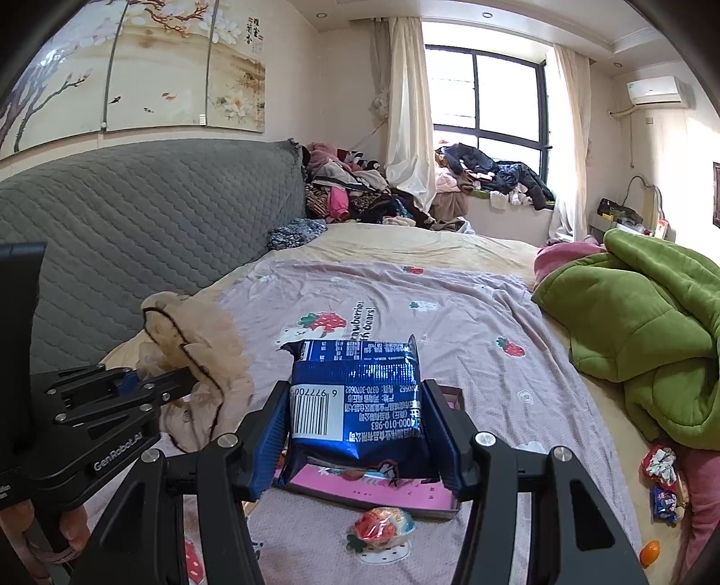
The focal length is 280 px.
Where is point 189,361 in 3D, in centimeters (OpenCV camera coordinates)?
(-10.3, 2.9, 14.6)

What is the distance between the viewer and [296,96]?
173.8 cm

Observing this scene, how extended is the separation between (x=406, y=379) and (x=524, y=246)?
158.8cm

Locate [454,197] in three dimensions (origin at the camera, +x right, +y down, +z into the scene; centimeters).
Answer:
(93.0, -112.3, 236.7)

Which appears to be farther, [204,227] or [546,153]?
[546,153]

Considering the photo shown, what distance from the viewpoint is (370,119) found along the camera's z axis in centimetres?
215.9

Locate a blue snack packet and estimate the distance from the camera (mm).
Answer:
(360, 396), 96 mm

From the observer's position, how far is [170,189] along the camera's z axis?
0.72 metres

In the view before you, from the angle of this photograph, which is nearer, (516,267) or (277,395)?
(277,395)

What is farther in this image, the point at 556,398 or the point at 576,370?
the point at 576,370

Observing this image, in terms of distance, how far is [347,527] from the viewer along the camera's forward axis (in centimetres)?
26.5

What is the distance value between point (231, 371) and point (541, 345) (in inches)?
24.98

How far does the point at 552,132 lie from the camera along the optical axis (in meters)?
2.10

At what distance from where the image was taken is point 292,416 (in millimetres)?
92

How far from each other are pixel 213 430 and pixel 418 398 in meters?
0.12

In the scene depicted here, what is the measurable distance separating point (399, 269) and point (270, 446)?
919 millimetres

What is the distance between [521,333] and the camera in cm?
59.7

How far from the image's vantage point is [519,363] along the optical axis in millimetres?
511

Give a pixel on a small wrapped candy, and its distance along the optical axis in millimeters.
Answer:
[383,527], 229 millimeters
